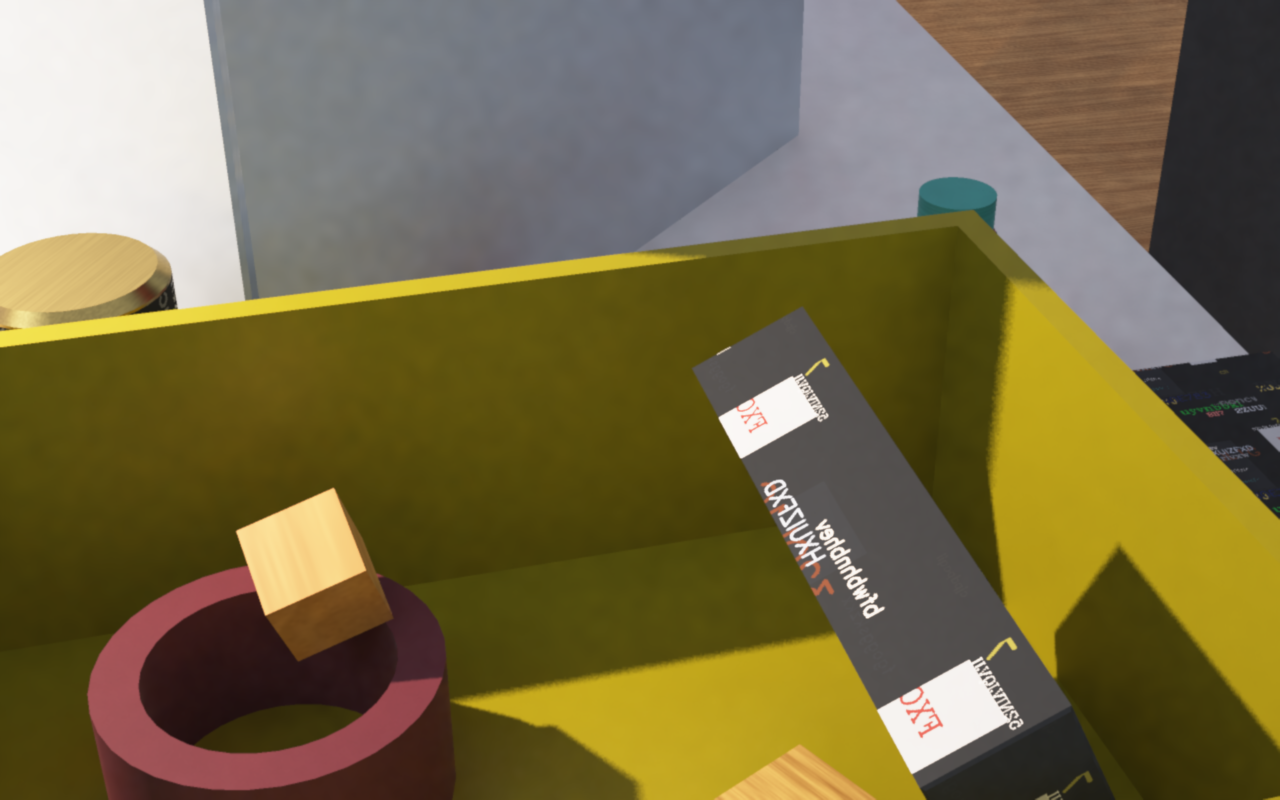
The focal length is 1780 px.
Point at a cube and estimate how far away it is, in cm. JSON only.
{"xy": [314, 575], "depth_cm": 52.4}
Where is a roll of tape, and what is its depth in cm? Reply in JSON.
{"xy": [246, 669], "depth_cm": 57.5}
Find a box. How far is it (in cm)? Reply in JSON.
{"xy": [896, 579], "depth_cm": 43.4}
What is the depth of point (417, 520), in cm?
62.9
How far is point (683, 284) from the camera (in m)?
0.61
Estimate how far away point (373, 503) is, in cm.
62.1
